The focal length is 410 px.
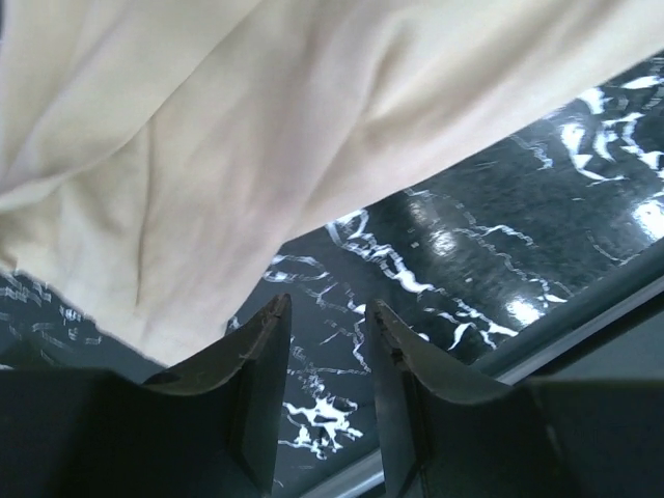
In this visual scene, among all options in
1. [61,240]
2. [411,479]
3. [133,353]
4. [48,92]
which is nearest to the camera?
[411,479]

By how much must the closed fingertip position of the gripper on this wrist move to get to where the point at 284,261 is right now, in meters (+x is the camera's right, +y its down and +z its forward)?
(-0.026, -0.014, 0.083)

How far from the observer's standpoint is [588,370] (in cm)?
25.7

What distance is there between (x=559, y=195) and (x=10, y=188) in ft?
0.86

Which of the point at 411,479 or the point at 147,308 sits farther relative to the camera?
the point at 147,308

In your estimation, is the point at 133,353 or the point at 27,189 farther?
the point at 133,353

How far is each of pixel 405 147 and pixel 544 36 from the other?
0.07 meters

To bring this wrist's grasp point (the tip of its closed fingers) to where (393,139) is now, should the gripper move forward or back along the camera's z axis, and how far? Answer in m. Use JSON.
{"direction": "forward", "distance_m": 0.038}

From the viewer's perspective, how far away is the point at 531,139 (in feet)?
0.62

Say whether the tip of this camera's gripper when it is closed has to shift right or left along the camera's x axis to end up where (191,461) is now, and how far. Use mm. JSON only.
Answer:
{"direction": "left", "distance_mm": 17}

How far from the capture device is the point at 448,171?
20.0 centimetres

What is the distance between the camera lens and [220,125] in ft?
0.60

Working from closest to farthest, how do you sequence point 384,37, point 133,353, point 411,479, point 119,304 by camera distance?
1. point 411,479
2. point 384,37
3. point 119,304
4. point 133,353

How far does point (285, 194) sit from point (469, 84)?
0.306 feet

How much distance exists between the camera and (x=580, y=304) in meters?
0.23

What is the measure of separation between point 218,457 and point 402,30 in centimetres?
15.9

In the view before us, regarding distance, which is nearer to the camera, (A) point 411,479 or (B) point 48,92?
(A) point 411,479

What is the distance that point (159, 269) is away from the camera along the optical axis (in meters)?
0.23

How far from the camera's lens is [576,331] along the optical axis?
247mm

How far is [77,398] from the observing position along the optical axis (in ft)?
0.11

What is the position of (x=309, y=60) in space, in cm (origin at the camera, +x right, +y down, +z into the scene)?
(-1.0, -7.8, 16.3)

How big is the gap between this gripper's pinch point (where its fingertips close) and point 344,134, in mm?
73

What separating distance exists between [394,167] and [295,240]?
68mm

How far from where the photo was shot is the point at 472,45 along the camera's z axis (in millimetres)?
162

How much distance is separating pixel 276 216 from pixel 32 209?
136mm

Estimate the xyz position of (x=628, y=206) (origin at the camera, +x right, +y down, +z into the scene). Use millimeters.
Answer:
(149, -23, 203)

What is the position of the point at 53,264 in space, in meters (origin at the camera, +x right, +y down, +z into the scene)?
(-0.159, 0.006, 0.228)
